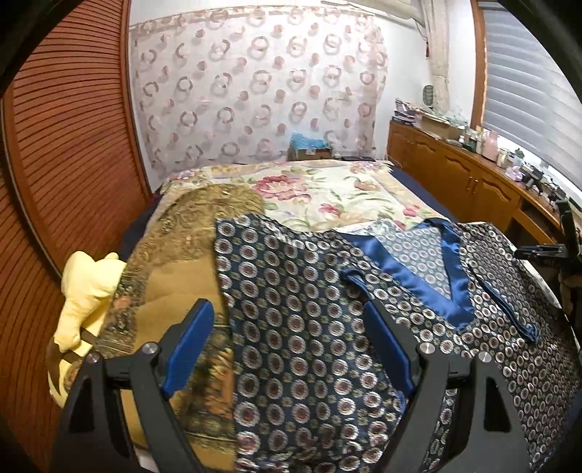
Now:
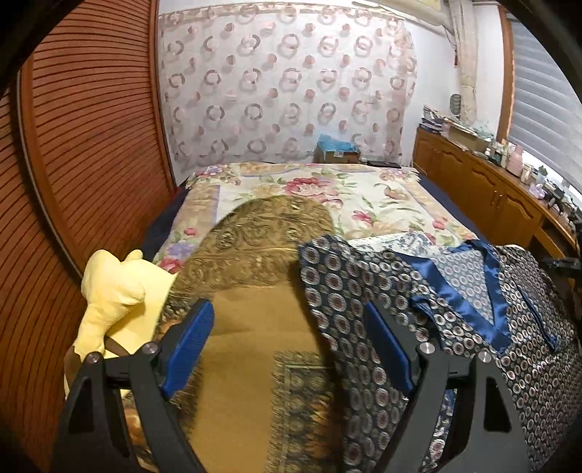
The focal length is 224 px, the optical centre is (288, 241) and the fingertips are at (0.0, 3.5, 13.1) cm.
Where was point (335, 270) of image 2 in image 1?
[251, 243]
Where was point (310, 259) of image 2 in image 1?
[225, 233]
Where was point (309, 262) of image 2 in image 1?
[224, 235]
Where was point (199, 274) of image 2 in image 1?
[145, 256]
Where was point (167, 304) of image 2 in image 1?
[120, 283]
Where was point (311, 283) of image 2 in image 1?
[223, 253]
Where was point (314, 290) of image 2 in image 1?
[225, 258]
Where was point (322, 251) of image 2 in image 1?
[239, 226]
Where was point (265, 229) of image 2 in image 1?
[198, 213]
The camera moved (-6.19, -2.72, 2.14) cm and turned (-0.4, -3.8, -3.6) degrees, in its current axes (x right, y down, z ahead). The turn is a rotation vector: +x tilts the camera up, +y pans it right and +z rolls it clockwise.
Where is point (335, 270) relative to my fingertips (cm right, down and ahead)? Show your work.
Match in image 1: (251, 243)
Lens distortion: small
With the camera's turn undone = (251, 243) rotated by (0.4, 3.8, 3.6) degrees = (266, 240)
Shift in x = 266 - 335 = -69 px
Pixels from centre = 266 - 288 = -22 px
Depth = (focal length * move right - pixels from centre * move ahead) / shift = (224 * (-6.19) - (-22) * 2.14) / (-69) = (-1386.56 - (-47.08)) / (-69) = -1339.48 / (-69) = 19.4 cm
Right of the camera: about 4.2 cm
Down from the camera: about 2.6 cm
From the fingertips = (right, down, depth) - fingertips = (4.2, 2.6, 19.4) - (0.0, 3.5, 13.1) = (4.2, -0.9, 6.3) cm
Between the fingers? no
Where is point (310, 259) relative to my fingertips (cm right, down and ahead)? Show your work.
Match in image 1: (225, 233)
Lens distortion: small
With the camera's turn undone = (225, 233) rotated by (0.4, 3.8, 3.6) degrees = (241, 228)
Shift in x = 241 - 310 = -69 px
Pixels from centre = 241 - 288 = -47 px
Depth = (focal length * move right - pixels from centre * move ahead) / shift = (224 * (-6.19) - (-47) * 2.14) / (-69) = (-1386.56 - (-100.58)) / (-69) = -1285.98 / (-69) = 18.6 cm
Right of the camera = (x - centre x) * depth / focal length = (310 - 288) * 18.6 / 224 = 1.8 cm
Down from the camera = (y - centre y) * depth / focal length = (259 - 241) * 18.6 / 224 = 1.5 cm
From the fingertips = (right, down, depth) - fingertips = (1.8, 1.5, 18.6) - (0.0, 3.5, 13.1) = (1.8, -2.0, 5.5) cm
Between the fingers? no
